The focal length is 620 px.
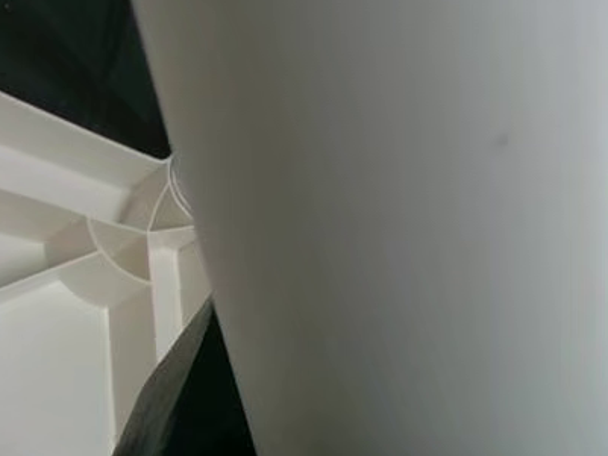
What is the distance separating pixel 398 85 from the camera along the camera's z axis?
49 millimetres

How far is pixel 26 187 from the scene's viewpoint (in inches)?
12.70

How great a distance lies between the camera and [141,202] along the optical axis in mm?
382

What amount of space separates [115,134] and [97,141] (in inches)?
2.21

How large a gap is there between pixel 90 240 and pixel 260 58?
11.61 inches

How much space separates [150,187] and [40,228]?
8.6cm

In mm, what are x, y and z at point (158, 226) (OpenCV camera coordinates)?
(-85, -1, 377)

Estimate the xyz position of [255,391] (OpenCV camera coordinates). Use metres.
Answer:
(-0.004, 0.015, 0.059)

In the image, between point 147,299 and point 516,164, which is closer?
point 516,164

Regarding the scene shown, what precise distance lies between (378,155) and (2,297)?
272 mm

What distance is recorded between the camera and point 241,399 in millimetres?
63

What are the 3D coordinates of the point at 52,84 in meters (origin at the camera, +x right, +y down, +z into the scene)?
(-0.152, -0.088, 0.391)

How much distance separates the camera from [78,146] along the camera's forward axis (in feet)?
1.155

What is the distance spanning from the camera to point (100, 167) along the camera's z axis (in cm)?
36.6

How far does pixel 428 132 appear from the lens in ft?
0.163

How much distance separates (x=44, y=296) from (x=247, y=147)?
0.898ft

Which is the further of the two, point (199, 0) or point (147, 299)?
point (147, 299)

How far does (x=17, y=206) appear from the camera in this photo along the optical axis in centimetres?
30.9

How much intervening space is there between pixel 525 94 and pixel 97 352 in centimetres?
29.5

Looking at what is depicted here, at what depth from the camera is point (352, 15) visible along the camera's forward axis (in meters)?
0.048

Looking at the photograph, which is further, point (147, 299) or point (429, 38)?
point (147, 299)
